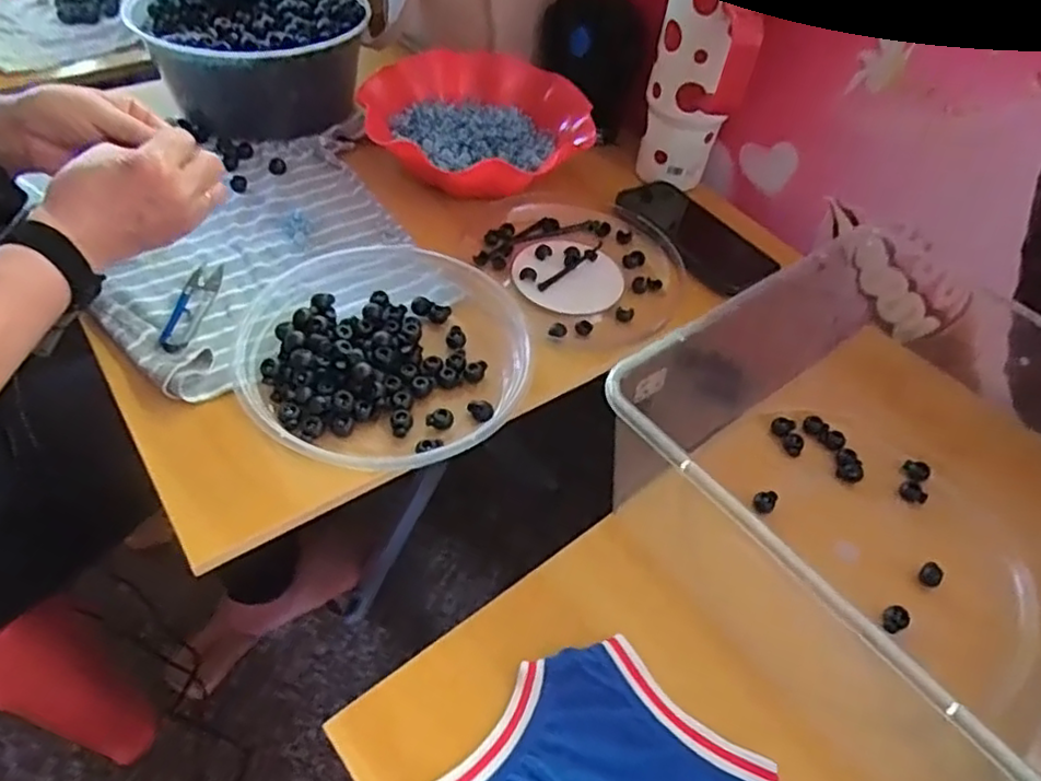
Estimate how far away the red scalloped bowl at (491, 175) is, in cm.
73.2
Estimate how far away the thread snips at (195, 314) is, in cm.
54.4
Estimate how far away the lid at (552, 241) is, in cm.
63.4
